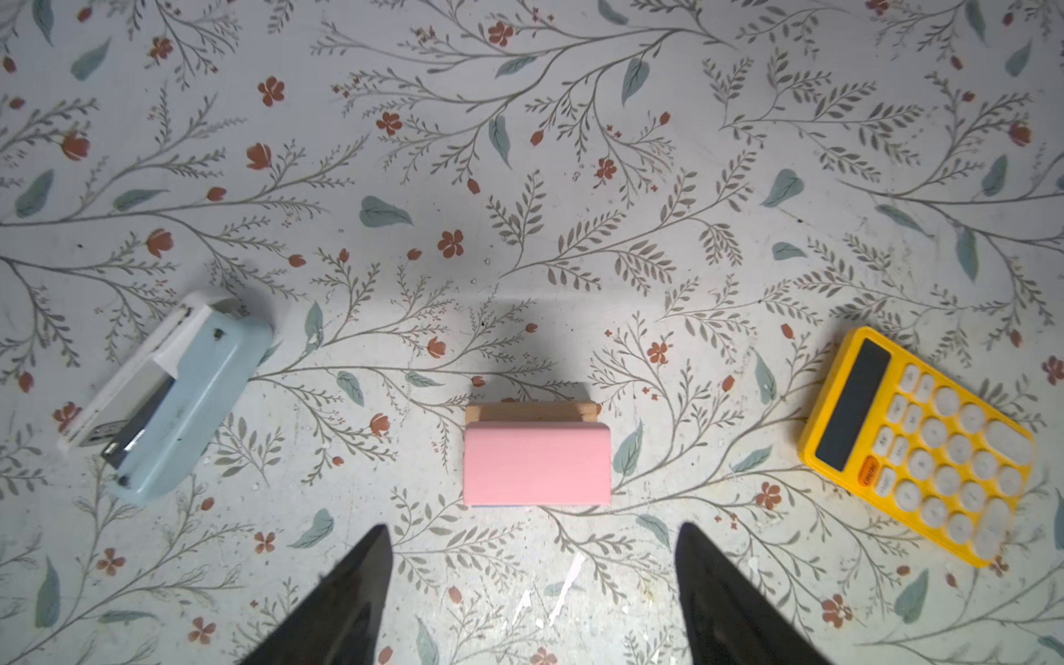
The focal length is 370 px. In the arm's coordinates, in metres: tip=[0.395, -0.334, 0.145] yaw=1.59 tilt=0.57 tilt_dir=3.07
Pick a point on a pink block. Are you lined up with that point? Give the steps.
Pink block: at (536, 463)
Where the gripper would land: (520, 483)
Gap right in the picture ≈ 0.006 m
Gap up in the picture ≈ 0.008 m
Picture right, in the arm's axes = (cos(yaw), sin(yaw)) = (cos(1.59), sin(1.59)) = (-0.019, 1.000)
Picture up, in the arm's axes = (-sin(yaw), cos(yaw)) = (-1.000, -0.019)
Move = gap right × picture right + gap up × picture up = 0.006 × (-0.019, 1.000) + 0.008 × (-1.000, -0.019) = (-0.008, 0.006) m
Target = tip + move = (0.395, -0.334) + (-0.008, 0.006) = (0.387, -0.328) m
Length of the move = √((-0.008)² + 0.006²) = 0.010 m
Lined up (within 0.02 m)? 0.010 < 0.02, so yes
